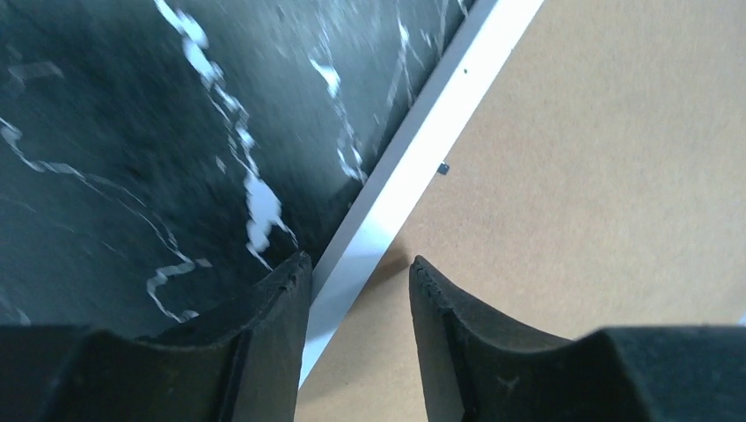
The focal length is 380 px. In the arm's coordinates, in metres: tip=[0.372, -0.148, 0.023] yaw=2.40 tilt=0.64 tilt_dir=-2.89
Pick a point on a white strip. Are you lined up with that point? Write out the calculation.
White strip: at (498, 19)
Where the gripper would land if lowered vertically: (360, 259)
Offset right in the image ≈ 0.051 m
Offset up in the image ≈ 0.087 m
Image right, in the arm's axes = (cos(yaw), sin(yaw)) = (cos(2.40), sin(2.40)) = (-0.737, 0.675)
Image up, in the arm's axes = (-sin(yaw), cos(yaw)) = (-0.675, -0.737)
Move = offset right * image right + offset up * image up = 0.051 * (-0.737, 0.675) + 0.087 * (-0.675, -0.737) = (-0.096, -0.030) m
New position = tip + move = (0.372, -0.148) + (-0.096, -0.030) = (0.276, -0.178) m
Length of the move = sqrt((-0.096)^2 + (-0.030)^2) = 0.101 m
Lined up (within 0.02 m)? 0.101 >= 0.02, so no
